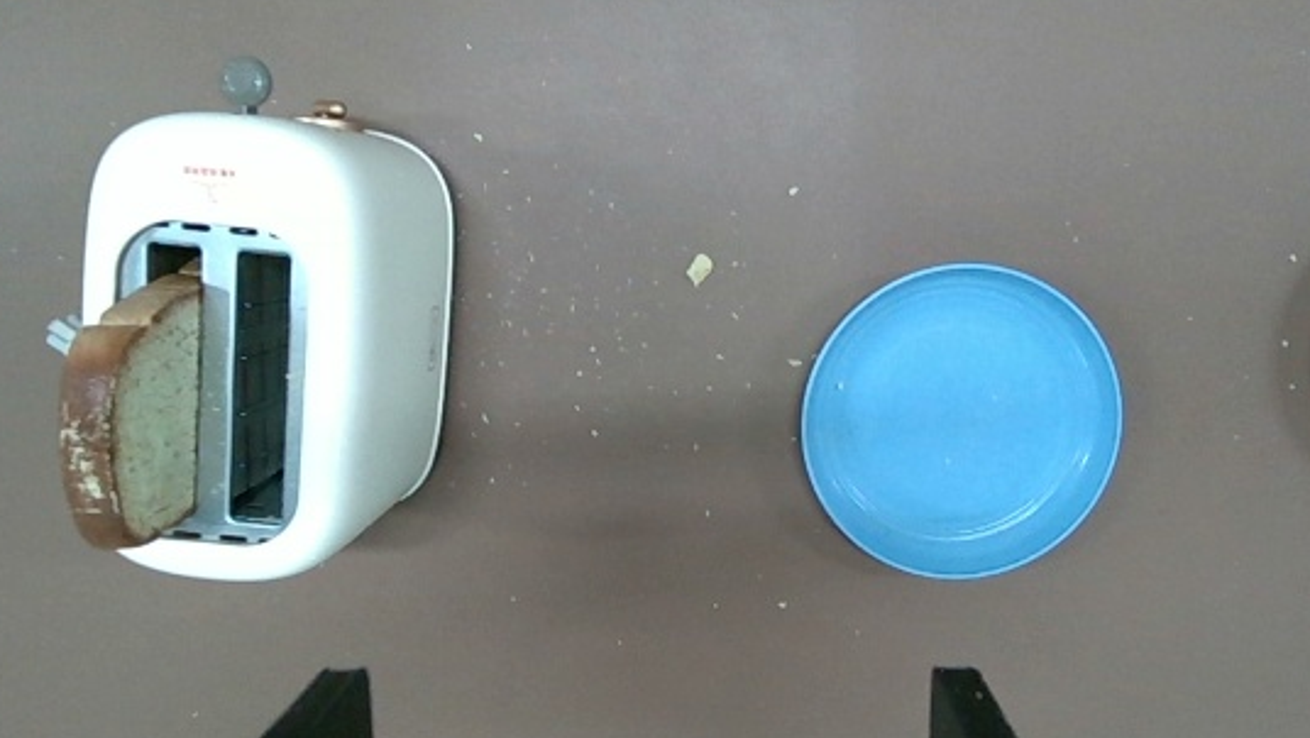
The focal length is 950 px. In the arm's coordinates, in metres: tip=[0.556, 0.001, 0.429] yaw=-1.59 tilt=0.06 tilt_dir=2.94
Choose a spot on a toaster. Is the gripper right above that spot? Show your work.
Toaster: pixel (338, 345)
Where the gripper would land: (706, 324)
Error right in the image ≈ -0.167 m
Error up in the image ≈ 0.016 m (as if seen from straight overhead; perspective puts the point's pixel below the landing spot)
Image right, in the arm's axes = (cos(yaw), sin(yaw)) = (cos(-1.59), sin(-1.59)) = (-0.019, -1.000)
Image up, in the arm's axes = (-sin(yaw), cos(yaw)) = (1.000, -0.019)
Move = error right × image right + error up × image up = -0.167 × (-0.019, -1.000) + 0.016 × (1.000, -0.019) = (0.019, 0.167) m
New position = tip + move = (0.556, 0.001) + (0.019, 0.167) = (0.575, 0.168) m
Distance to move = √(0.019² + 0.167²) = 0.168 m
Lined up (within 0.02 m)? 0.168 ≥ 0.02, so no
